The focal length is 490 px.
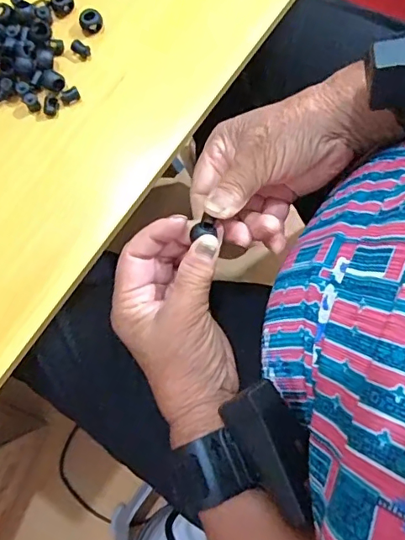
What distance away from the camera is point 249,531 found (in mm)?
265

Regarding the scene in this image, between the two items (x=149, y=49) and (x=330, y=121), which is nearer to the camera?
(x=330, y=121)

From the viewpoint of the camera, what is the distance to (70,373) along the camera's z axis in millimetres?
362

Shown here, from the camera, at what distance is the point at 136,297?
0.322m

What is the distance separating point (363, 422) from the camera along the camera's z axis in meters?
0.187

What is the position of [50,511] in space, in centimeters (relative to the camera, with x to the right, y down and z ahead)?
(-24.4, 38.6, 80.2)

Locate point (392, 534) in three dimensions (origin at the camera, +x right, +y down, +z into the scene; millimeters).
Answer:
(61, 84, 160)

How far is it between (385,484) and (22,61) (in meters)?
0.351

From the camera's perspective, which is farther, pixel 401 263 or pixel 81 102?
pixel 81 102

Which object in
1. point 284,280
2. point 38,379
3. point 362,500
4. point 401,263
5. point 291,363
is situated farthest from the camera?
point 38,379

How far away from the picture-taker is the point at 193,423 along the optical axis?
293 millimetres

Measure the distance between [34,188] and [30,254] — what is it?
5.0 cm

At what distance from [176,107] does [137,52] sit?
54 mm

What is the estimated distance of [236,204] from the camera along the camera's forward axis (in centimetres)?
31.5

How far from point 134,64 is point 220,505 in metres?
0.315

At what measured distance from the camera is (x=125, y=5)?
0.378m

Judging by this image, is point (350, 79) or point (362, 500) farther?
point (350, 79)

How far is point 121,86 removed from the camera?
14.65 inches

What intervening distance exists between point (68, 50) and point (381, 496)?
357mm

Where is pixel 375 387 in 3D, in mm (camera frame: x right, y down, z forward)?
(65, 44, 186)

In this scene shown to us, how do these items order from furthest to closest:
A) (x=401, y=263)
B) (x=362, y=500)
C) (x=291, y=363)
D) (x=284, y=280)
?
(x=284, y=280) > (x=291, y=363) > (x=401, y=263) > (x=362, y=500)

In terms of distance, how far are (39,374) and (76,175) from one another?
14.9 centimetres

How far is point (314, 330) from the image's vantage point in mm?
259
